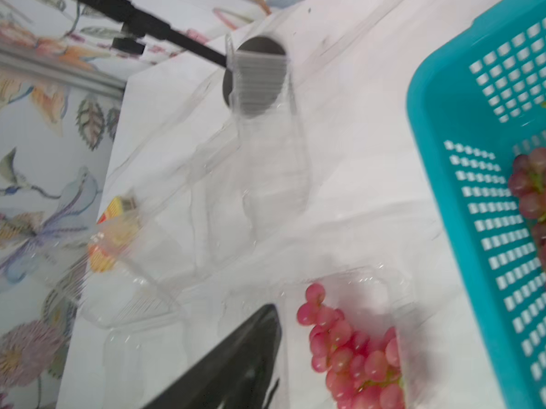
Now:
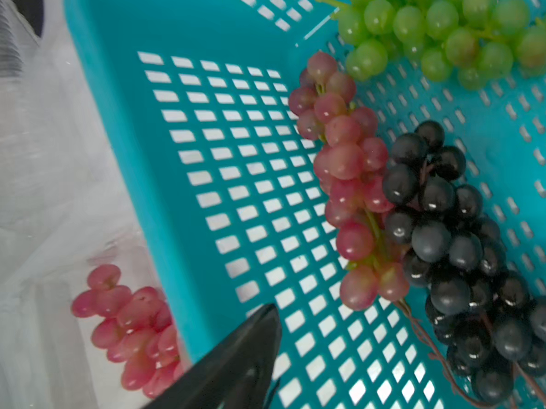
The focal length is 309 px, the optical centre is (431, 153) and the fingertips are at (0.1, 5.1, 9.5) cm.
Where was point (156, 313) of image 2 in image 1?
[352, 335]
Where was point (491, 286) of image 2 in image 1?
out of view
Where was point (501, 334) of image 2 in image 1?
out of view
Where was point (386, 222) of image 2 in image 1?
out of view
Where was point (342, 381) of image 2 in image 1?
out of view
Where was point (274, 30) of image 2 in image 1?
[496, 121]
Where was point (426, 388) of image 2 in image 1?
out of view
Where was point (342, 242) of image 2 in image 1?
out of view
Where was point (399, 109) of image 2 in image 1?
out of view
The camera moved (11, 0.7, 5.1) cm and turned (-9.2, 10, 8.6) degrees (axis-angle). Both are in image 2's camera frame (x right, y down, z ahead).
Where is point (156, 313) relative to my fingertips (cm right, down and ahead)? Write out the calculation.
In image 1: (352, 335)
Lens distortion: small
Without the rotation = (352, 335) rotated by (9.2, -10, -8.6) degrees = (325, 294)
Parallax in x = 325 - 156 = 169 px
Pixels from centre = 325 - 431 = -106 px
Depth = (focal length * move right - pixels from centre * move ahead) / parallax = (309 * 11 - (-106) * 5.1) / 169 = (3399 - (-540.6)) / 169 = 3939.6 / 169 = 23.3 cm
Right of the camera: about -20.8 cm
Down from the camera: about 11.3 cm
From the fingertips = (right, down, depth) - fingertips = (-20.8, 11.3, 23.3) - (0.1, 5.1, 9.5) = (-20.9, 6.2, 13.8) cm
Between the fingers? no
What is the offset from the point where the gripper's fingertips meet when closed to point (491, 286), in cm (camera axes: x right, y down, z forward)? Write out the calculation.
In image 1: out of view, so can't triangulate
Depth: about 15.9 cm
Right of the camera: about 3.1 cm
Down from the camera: about 6.4 cm
From the fingertips = (right, down, depth) - fingertips = (3.1, 6.4, 15.9) - (0.1, 5.1, 9.5) = (3.0, 1.3, 6.4) cm
Between the fingers? no
